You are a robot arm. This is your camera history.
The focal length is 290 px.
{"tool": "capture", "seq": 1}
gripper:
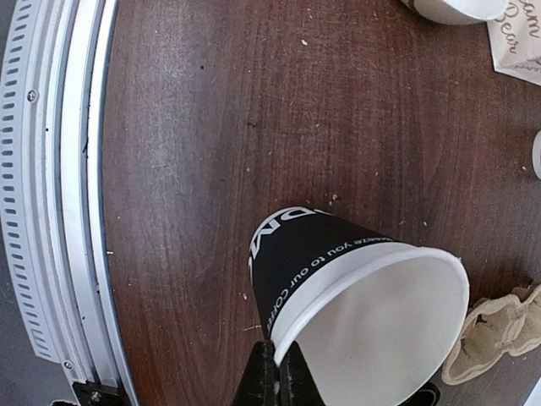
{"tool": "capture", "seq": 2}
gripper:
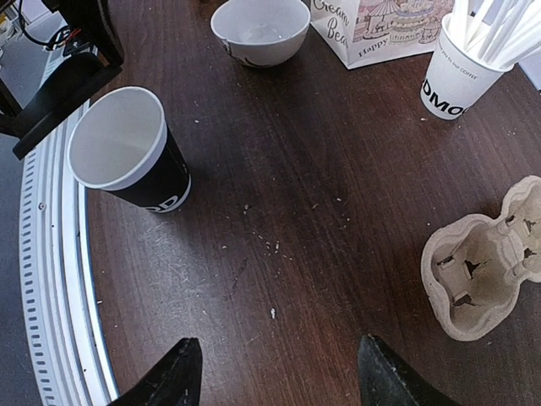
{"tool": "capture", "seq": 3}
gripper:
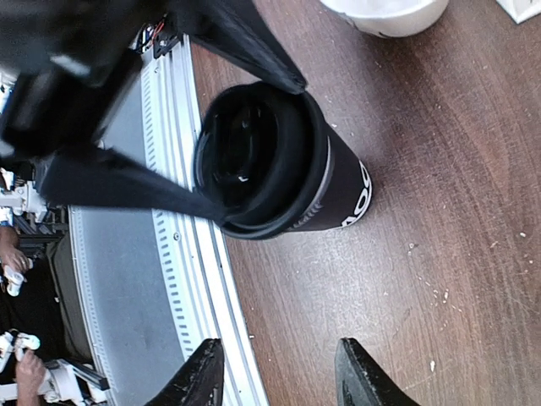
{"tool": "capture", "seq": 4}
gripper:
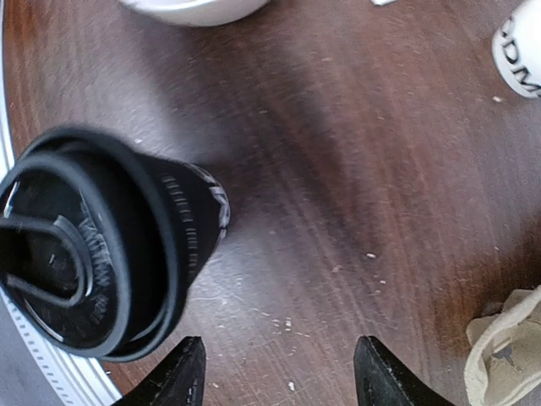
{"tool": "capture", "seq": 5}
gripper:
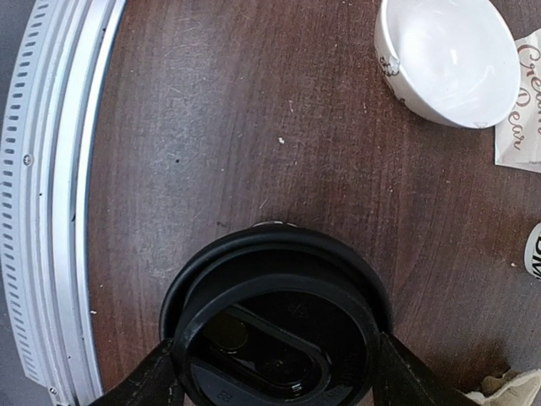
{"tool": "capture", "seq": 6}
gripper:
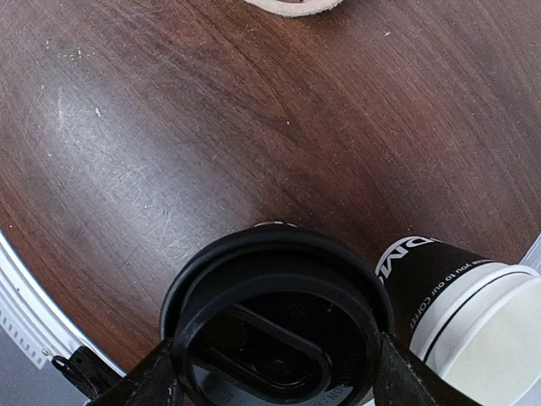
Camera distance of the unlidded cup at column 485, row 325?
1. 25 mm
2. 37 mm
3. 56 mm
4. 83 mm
4. 83 mm
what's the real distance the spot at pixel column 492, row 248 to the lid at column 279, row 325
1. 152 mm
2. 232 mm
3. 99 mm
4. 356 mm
2. 232 mm
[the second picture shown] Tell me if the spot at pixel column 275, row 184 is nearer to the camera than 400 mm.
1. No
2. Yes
2. Yes
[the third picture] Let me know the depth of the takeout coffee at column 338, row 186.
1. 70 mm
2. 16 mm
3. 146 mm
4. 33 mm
3. 146 mm
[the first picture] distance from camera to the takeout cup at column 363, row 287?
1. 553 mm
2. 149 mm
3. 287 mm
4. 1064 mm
2. 149 mm
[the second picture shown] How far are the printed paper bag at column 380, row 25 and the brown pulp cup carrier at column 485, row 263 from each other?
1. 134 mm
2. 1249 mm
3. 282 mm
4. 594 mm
3. 282 mm
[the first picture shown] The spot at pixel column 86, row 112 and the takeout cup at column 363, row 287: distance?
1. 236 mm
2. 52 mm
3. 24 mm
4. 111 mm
1. 236 mm
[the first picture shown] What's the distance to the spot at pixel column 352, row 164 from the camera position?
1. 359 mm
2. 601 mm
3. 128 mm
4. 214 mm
4. 214 mm
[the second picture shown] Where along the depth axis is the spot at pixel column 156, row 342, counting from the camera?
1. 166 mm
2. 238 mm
2. 238 mm
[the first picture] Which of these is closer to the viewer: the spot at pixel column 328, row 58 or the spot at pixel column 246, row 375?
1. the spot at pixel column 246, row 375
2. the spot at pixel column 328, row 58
1. the spot at pixel column 246, row 375
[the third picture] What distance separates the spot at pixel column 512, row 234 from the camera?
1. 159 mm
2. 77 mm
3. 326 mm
1. 159 mm
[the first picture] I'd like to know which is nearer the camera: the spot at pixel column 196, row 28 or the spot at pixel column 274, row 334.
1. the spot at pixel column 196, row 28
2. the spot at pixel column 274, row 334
2. the spot at pixel column 274, row 334
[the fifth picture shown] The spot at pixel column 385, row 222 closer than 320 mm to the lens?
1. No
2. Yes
2. Yes
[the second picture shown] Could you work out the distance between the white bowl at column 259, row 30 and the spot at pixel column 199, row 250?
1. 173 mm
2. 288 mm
2. 288 mm
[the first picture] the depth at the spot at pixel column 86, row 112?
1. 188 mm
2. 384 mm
1. 188 mm
